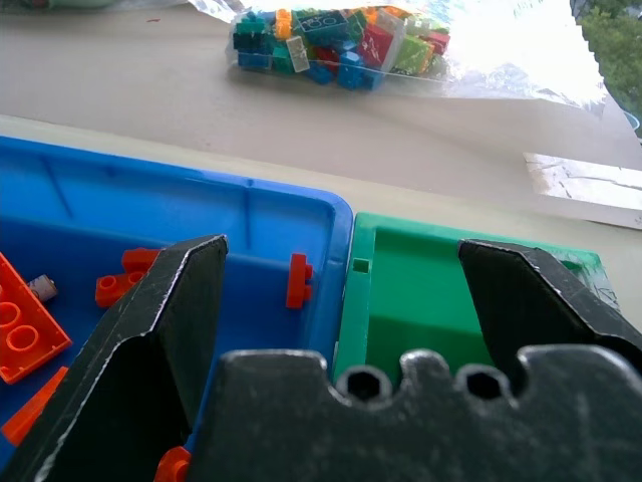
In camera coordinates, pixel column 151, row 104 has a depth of 14.5 inches.
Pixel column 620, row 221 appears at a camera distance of 12.4 inches.
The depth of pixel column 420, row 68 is 14.2 inches.
